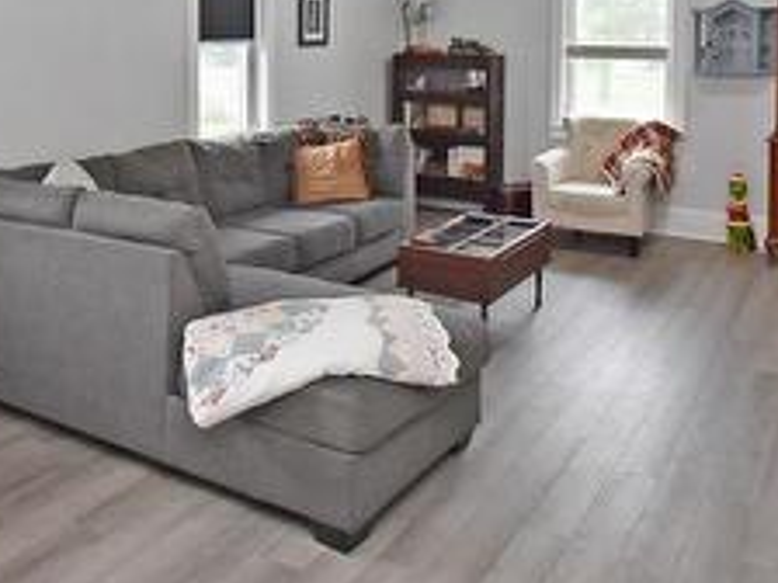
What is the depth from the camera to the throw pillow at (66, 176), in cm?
434.4
